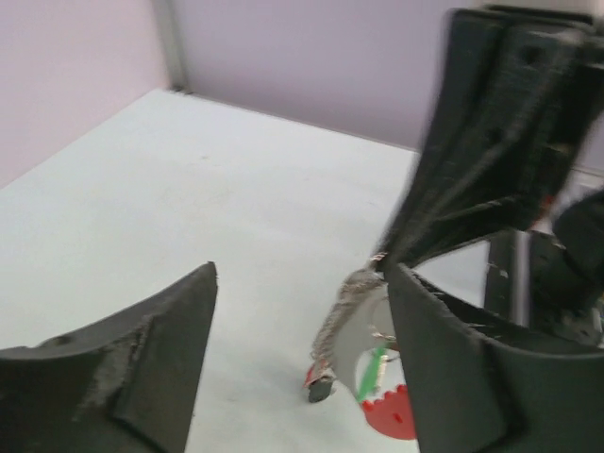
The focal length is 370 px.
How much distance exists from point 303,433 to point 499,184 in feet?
0.925

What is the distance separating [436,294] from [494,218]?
0.112m

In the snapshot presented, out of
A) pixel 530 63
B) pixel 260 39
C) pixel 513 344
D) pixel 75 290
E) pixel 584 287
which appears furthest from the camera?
pixel 260 39

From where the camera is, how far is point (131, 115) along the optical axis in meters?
0.712

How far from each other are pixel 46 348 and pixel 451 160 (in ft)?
0.557

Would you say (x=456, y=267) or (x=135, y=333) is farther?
(x=456, y=267)

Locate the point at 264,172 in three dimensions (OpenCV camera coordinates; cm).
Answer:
(-6.7, -9.4, 60.6)

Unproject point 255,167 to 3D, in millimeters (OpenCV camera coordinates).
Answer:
(-83, -103, 615)

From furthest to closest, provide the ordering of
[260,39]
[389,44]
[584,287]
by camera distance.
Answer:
1. [260,39]
2. [389,44]
3. [584,287]

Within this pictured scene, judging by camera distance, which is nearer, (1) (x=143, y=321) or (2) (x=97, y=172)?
(1) (x=143, y=321)

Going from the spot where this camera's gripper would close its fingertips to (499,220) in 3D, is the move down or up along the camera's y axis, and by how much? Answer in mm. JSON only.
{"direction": "up", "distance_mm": 23}

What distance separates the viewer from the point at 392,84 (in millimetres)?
680

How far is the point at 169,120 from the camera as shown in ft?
2.314

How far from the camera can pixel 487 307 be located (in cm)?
44.9

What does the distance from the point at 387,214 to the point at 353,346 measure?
1.089 feet

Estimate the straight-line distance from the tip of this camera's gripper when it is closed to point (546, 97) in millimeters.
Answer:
129

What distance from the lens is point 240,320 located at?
16.51 inches

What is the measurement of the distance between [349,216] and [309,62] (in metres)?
0.356

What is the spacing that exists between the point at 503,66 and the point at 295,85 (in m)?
0.647

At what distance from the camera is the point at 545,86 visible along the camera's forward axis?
0.150 metres

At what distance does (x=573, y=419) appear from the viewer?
5.3 centimetres

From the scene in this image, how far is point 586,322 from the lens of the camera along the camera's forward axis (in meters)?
0.415

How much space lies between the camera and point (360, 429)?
1.131ft

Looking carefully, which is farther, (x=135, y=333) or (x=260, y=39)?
(x=260, y=39)

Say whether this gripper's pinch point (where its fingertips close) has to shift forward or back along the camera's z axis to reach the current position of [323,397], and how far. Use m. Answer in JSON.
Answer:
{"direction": "forward", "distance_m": 0.210}

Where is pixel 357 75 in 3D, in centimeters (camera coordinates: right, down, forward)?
(9.8, -29.0, 69.4)

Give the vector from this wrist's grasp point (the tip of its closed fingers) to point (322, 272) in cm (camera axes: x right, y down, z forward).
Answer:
(2.4, 3.7, 32.1)
